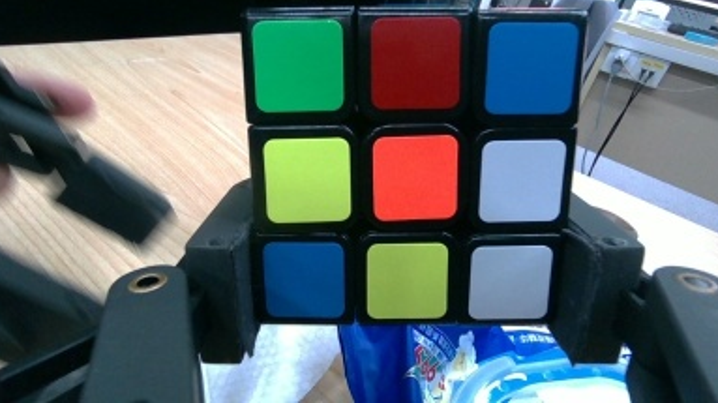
From the image, the width of the multicoloured puzzle cube is estimated at 0.056 meters.
The multicoloured puzzle cube has a depth from the camera of 0.068 meters.
